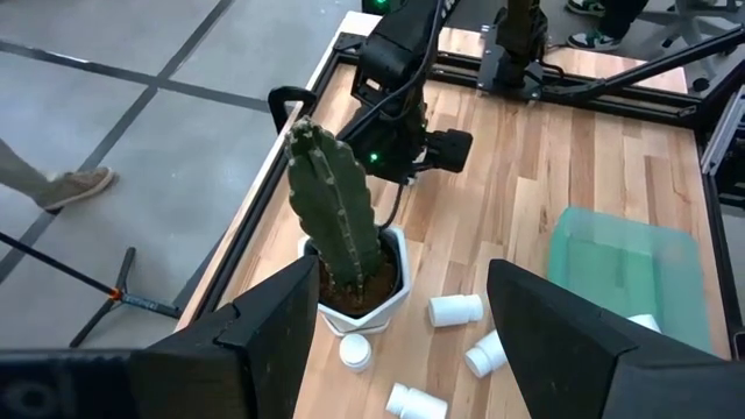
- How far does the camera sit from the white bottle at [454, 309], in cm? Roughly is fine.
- ~52 centimeters
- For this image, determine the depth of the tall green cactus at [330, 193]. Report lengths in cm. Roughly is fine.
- ~30 centimeters
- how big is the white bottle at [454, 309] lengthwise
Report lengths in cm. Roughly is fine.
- ~7 centimeters
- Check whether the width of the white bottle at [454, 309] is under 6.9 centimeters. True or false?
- true
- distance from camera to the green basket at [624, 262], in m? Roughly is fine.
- ~0.59 meters
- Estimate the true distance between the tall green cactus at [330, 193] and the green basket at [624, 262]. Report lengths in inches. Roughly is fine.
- ~21 inches
